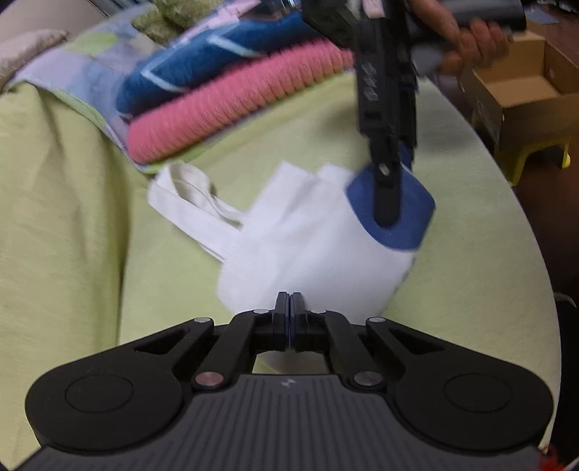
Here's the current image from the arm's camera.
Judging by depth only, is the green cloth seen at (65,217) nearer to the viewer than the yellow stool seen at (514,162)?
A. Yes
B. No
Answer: A.
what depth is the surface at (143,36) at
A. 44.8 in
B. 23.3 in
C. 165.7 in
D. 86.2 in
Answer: B.
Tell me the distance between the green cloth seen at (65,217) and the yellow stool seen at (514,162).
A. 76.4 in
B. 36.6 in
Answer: B.
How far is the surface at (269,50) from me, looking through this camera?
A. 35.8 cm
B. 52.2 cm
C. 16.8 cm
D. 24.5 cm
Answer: A.
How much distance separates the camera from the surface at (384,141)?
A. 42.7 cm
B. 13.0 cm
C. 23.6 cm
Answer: B.
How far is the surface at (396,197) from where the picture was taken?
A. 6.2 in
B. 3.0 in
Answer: A.
